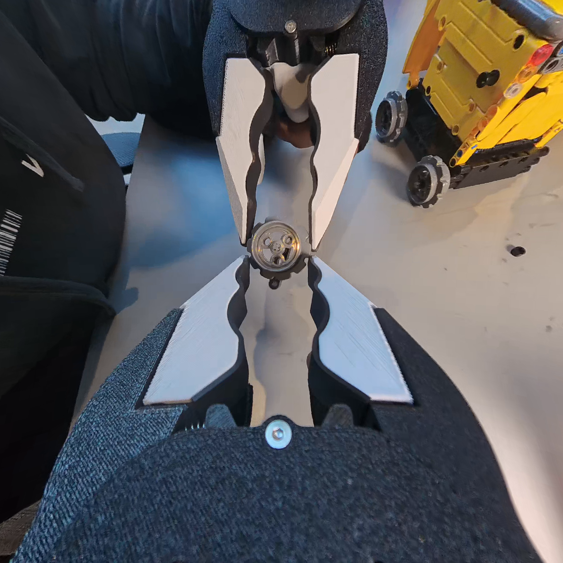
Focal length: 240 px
the spot at (507, 250) depth (from camera): 18.7 centimetres
camera-nearest of the spot at (137, 88) and the spot at (448, 106): the spot at (448, 106)
Distance (the spot at (137, 88), the spot at (507, 250)): 39.7 centimetres
direct distance the spot at (405, 283)–the spot at (448, 106): 13.9 centimetres
